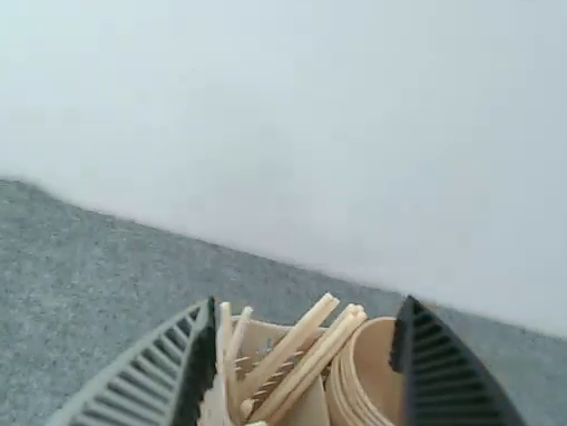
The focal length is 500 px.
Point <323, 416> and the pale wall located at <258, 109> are 25.1 cm apart.
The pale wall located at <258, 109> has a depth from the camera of 42.9 cm.
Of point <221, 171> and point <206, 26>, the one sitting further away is point <221, 171>.
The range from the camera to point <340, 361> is 28.8 cm.
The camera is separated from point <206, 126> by 43.8 cm.
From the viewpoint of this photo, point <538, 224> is 53.7 cm away.
